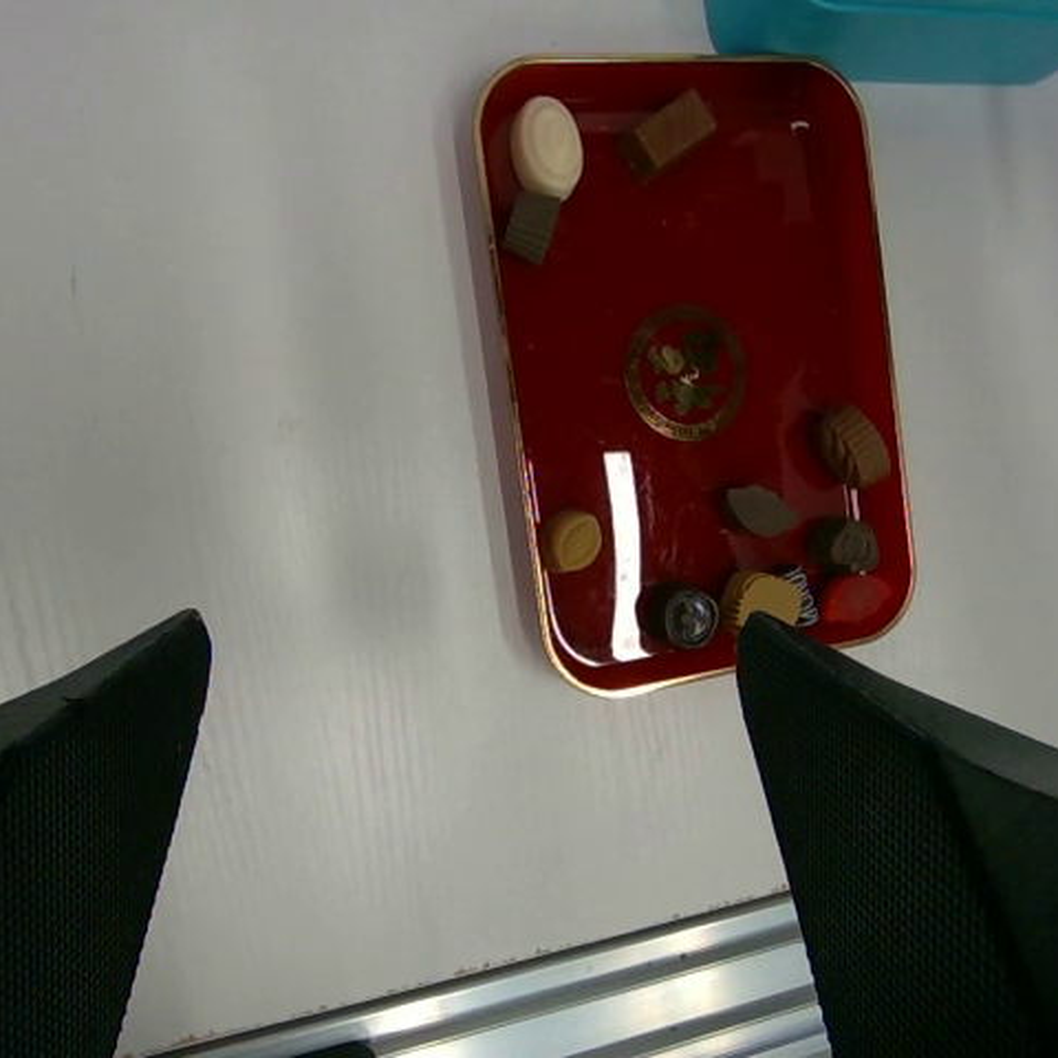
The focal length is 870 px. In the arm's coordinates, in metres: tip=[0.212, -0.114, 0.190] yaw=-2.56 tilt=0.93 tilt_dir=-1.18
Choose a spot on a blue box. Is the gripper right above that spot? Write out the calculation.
Blue box: pixel (953, 42)
Spot straight below the gripper: (355, 595)
Offset right in the picture ≈ 0.233 m
Offset up in the picture ≈ 0.224 m
Picture right, in the arm's axes = (cos(yaw), sin(yaw)) = (cos(-2.56), sin(-2.56)) = (-0.836, -0.549)
Picture up, in the arm's axes = (-sin(yaw), cos(yaw)) = (0.549, -0.836)
Move = offset right × picture right + offset up × picture up = 0.233 × (-0.836, -0.549) + 0.224 × (0.549, -0.836) = (-0.072, -0.315) m
Goal = tip + move = (0.212, -0.114) + (-0.072, -0.315) = (0.140, -0.429) m
Distance to move = √((-0.072)² + (-0.315)²) = 0.323 m
Lined up (within 0.02 m)? 0.323 ≥ 0.02, so no
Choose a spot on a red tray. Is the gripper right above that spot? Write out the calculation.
Red tray: pixel (746, 243)
Spot straight below the gripper: (355, 595)
Offset right in the picture ≈ 0.159 m
Offset up in the picture ≈ 0.145 m
Picture right, in the arm's axes = (cos(yaw), sin(yaw)) = (cos(-2.56), sin(-2.56)) = (-0.836, -0.549)
Picture up, in the arm's axes = (-sin(yaw), cos(yaw)) = (0.549, -0.836)
Move = offset right × picture right + offset up × picture up = 0.159 × (-0.836, -0.549) + 0.145 × (0.549, -0.836) = (-0.053, -0.209) m
Goal = tip + move = (0.212, -0.114) + (-0.053, -0.209) = (0.159, -0.323) m
Distance to move = √((-0.053)² + (-0.209)²) = 0.216 m
Lined up (within 0.02 m)? 0.216 ≥ 0.02, so no
